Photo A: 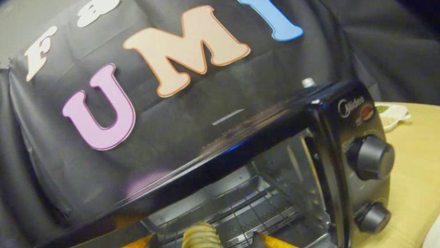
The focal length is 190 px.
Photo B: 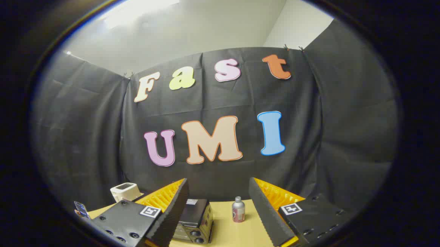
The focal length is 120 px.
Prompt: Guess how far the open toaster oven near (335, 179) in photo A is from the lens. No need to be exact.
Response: It's about 5in away.

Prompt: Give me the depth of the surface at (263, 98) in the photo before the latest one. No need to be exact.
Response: It's roughly 25in from the lens.

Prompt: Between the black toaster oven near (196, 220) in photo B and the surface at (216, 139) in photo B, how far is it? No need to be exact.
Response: 21in

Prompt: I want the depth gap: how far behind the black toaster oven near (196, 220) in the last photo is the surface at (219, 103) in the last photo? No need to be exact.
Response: Roughly 20in farther from the camera.

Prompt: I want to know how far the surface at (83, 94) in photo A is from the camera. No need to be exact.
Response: 24in from the camera.

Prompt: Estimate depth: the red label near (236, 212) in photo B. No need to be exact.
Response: That's 16in.

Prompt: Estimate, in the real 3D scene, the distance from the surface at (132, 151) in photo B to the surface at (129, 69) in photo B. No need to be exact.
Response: Around 44in.

